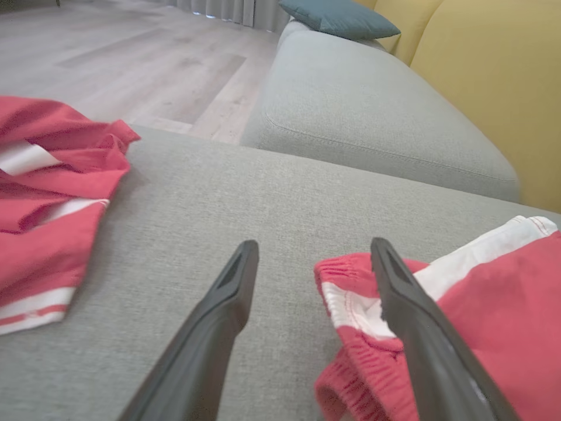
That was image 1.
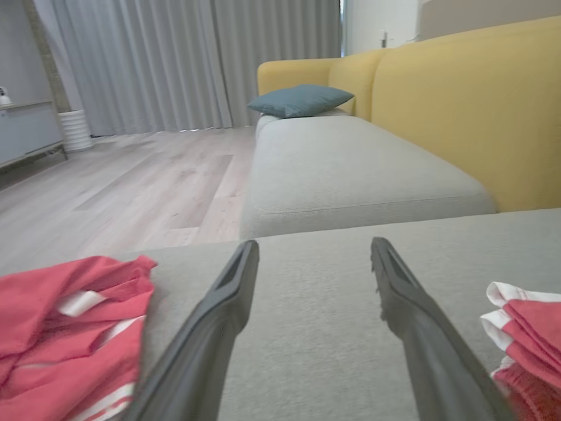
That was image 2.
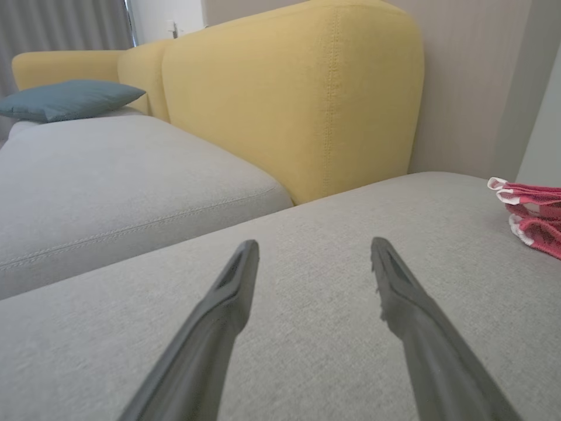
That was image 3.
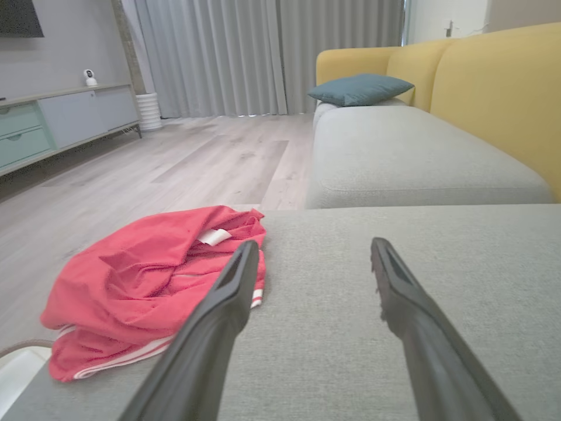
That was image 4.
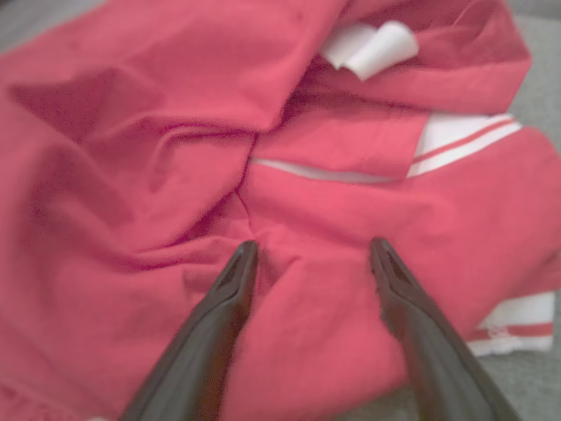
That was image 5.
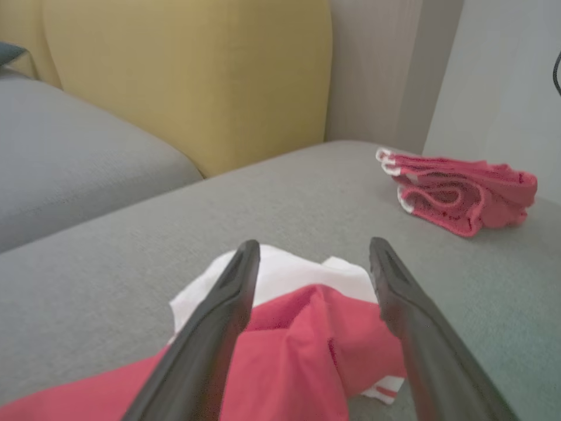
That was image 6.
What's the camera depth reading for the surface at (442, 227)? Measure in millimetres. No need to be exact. 301 mm
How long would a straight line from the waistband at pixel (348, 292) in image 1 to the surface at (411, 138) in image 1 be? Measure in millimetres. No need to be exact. 472 mm
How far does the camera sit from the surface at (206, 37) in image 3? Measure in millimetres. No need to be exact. 926 mm
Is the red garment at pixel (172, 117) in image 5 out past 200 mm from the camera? no
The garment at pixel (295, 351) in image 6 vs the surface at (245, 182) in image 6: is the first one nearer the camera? yes
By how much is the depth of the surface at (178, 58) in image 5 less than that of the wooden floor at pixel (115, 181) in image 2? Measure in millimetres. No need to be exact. 1871 mm
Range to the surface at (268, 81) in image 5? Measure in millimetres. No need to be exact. 118 mm
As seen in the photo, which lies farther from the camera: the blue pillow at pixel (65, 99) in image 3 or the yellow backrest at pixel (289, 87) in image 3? the blue pillow
